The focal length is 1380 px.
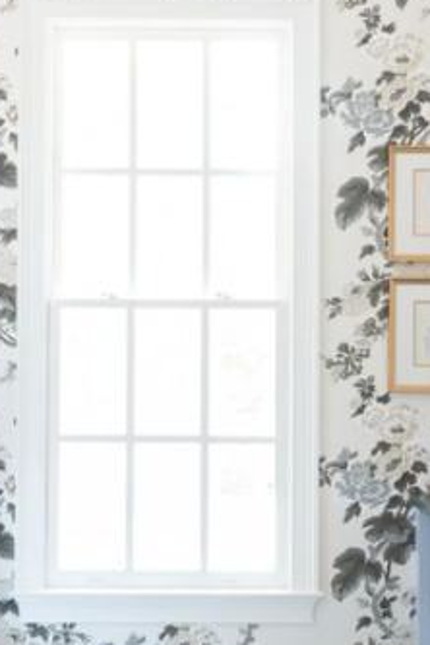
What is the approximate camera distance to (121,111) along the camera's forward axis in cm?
399

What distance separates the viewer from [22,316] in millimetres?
3917

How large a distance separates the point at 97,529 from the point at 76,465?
192 mm

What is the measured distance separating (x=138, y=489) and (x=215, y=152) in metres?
1.00

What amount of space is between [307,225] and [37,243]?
768 millimetres

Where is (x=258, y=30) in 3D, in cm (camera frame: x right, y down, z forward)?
(13, -85, 397)

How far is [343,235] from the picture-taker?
12.9 feet

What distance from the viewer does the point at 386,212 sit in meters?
3.94

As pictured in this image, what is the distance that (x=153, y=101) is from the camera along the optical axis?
3990 millimetres

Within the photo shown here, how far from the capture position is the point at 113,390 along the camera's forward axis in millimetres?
3998

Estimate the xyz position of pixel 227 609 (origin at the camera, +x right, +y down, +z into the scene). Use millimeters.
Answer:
(35, 808, 3960)

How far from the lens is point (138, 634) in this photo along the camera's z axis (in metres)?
3.96

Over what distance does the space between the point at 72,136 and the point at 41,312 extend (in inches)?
20.5

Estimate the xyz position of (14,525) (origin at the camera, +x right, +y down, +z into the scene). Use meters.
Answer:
(-0.57, 0.57, 3.94)

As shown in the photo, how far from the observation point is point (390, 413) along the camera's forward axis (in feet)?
13.0

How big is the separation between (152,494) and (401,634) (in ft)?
2.67

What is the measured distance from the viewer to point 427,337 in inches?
155

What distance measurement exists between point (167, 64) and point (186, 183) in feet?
1.14
